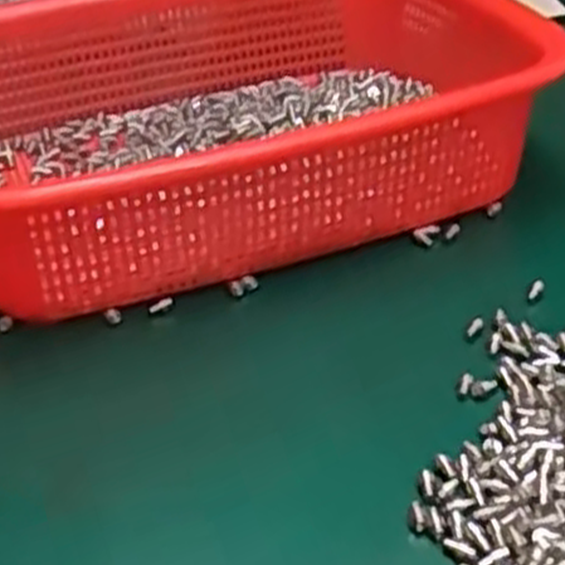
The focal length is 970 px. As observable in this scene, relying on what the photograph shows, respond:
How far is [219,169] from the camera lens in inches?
13.89

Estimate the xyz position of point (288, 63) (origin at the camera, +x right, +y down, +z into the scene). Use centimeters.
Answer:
(0.4, -12.6, 55.3)

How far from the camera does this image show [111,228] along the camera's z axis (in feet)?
1.191

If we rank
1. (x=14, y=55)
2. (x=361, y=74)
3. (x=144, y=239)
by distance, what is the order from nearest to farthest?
(x=144, y=239) → (x=14, y=55) → (x=361, y=74)

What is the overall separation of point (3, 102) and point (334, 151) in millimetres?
215

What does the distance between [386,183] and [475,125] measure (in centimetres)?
4.5

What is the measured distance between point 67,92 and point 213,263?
0.176m

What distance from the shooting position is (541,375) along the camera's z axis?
1.126ft

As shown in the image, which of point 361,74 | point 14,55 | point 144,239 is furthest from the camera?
point 361,74

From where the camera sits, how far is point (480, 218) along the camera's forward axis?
1.432 feet

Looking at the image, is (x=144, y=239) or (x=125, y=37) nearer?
(x=144, y=239)

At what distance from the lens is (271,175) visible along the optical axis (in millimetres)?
369

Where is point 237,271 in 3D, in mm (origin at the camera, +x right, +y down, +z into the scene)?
(-19, -5, 400)

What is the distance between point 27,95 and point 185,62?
88 mm

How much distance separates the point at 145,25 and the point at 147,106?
5.0 cm

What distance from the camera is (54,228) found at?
0.354 meters

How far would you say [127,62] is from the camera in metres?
0.516

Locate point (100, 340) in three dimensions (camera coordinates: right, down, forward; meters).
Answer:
(-0.074, 0.023, 0.392)

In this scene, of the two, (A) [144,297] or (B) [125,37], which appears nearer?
(A) [144,297]

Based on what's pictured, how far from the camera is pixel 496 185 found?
437 millimetres

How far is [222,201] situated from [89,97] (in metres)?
0.185

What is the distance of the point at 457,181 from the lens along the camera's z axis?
0.420 metres
